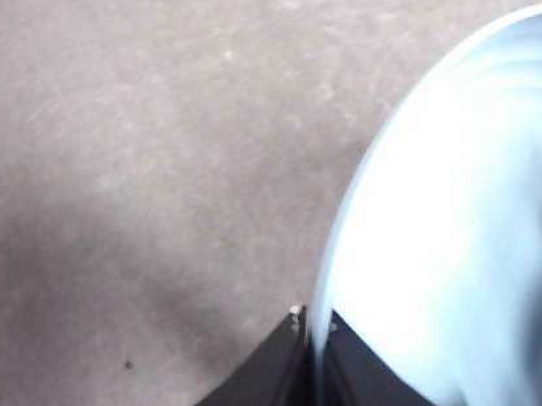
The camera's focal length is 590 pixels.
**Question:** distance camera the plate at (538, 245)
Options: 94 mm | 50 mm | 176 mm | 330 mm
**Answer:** 176 mm

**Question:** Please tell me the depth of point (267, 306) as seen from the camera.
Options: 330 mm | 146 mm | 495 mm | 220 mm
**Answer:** 330 mm

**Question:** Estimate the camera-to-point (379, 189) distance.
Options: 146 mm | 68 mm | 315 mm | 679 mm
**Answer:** 146 mm

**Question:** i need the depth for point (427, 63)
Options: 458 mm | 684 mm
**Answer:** 458 mm

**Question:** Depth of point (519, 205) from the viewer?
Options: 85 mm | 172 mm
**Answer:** 172 mm

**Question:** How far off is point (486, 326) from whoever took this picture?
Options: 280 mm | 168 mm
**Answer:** 168 mm

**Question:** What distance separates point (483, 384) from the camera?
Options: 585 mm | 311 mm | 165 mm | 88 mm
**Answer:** 165 mm

